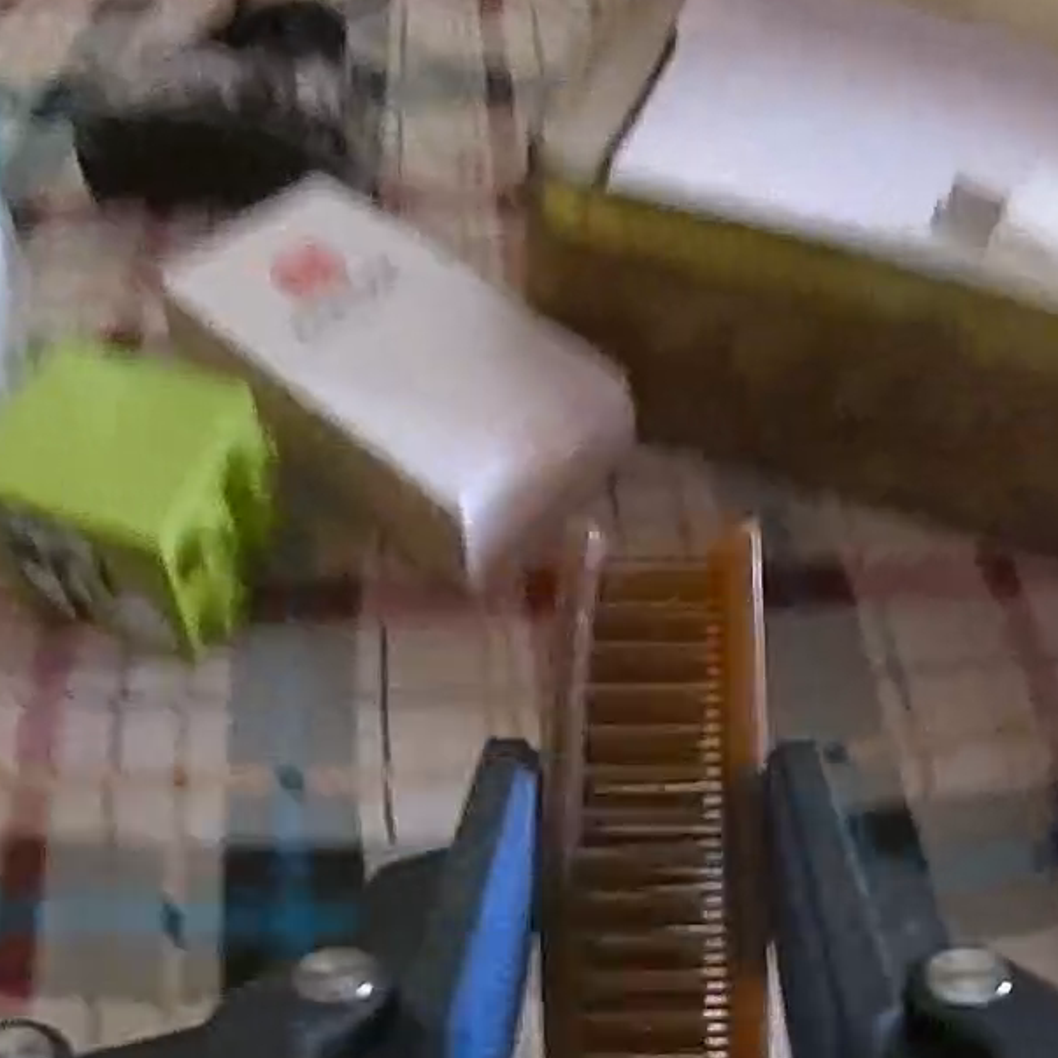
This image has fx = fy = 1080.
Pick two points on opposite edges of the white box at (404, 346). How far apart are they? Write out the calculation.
True span: about 4.7 cm
Edge pixels: (303, 478), (468, 264)
Span in pixels = sqrt((468 - 303)^2 + (478 - 264)^2) = 270 px
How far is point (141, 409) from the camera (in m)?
0.149
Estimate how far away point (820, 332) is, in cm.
16.9
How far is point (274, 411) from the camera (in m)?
0.168
